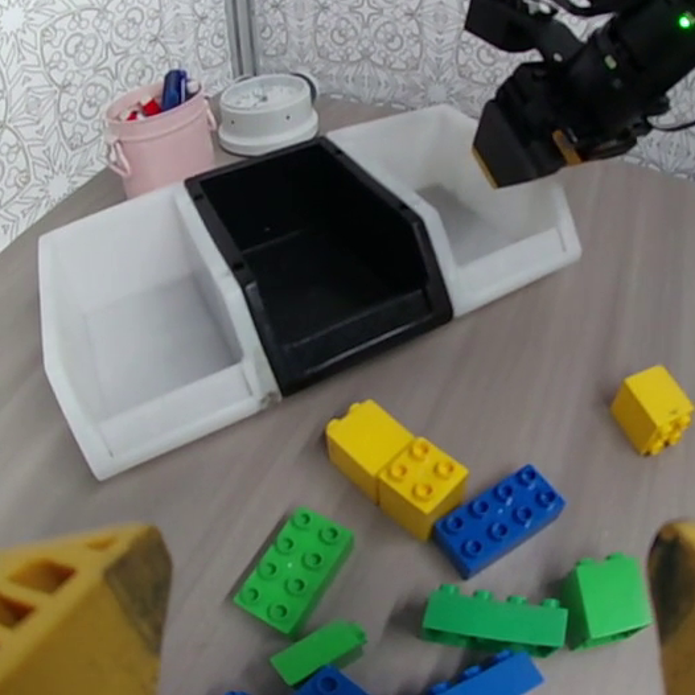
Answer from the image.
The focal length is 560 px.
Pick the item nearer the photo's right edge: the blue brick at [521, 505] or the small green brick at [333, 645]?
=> the blue brick
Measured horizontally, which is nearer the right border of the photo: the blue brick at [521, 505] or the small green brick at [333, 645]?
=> the blue brick
